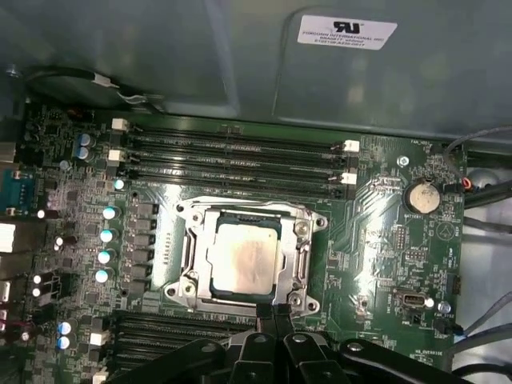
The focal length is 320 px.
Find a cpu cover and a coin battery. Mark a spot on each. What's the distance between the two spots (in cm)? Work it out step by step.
Cpu cover: pixel (198, 254), depth ≈ 20.5 cm
Coin battery: pixel (422, 196), depth ≈ 20.6 cm
Gap across the image ≈ 15.0 cm
Depth gap = 20.6 − 20.5 = 0.1 cm
Total distance = √(gap across the image² + depth gap²) = √(15.0² + 0.1²) = 15.0 cm
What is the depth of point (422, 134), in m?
0.21
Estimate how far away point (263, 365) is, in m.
0.09
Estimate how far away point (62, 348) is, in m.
0.21
